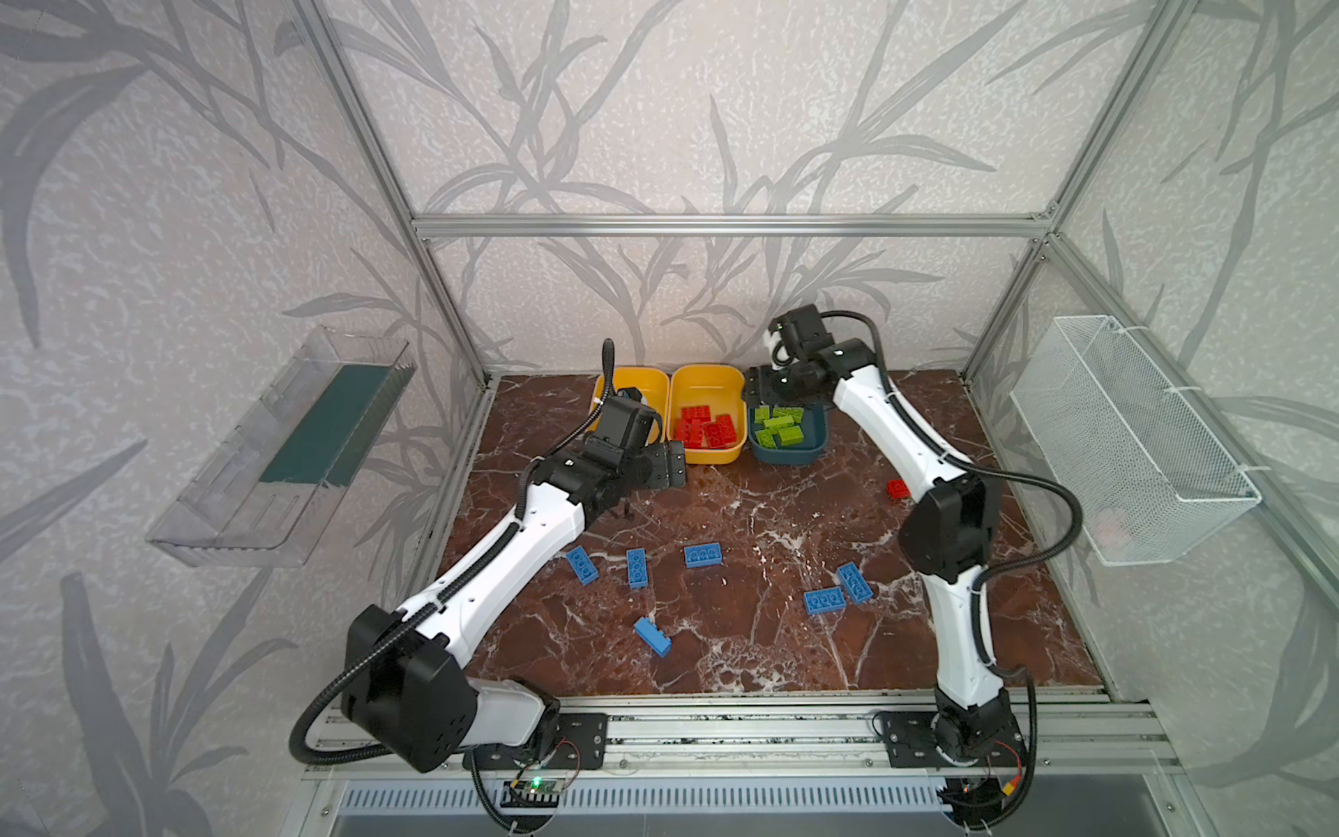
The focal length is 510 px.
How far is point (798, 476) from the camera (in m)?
1.05
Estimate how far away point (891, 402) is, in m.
0.62
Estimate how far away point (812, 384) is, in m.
0.69
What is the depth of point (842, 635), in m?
0.85
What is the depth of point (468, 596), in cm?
44.4
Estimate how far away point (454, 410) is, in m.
1.17
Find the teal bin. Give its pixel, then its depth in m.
(803, 454), 1.080 m
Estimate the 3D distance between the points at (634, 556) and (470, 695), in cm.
47.6
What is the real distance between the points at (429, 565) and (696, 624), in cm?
51.2
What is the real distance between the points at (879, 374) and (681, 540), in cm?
49.6
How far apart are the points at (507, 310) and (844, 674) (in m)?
0.97
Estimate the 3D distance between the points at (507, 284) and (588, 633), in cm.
71.2
